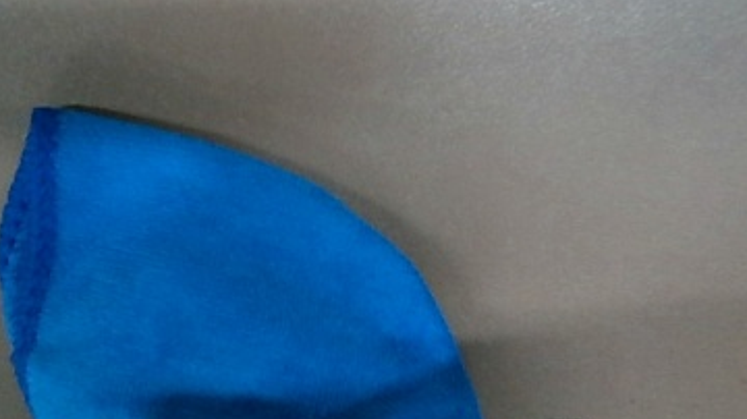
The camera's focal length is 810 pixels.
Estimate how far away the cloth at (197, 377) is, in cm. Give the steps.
Physical span ≈ 9.0 cm
Opposite edges: (17, 377), (465, 377)
Span in the image = 465 - 17 = 448 px
Depth = focal length × physical span / span in the image = 810 × 9.0 / 448 = 16.3 cm
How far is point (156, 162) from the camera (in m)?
0.163
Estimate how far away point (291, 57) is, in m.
0.178
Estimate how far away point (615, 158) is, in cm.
18.7
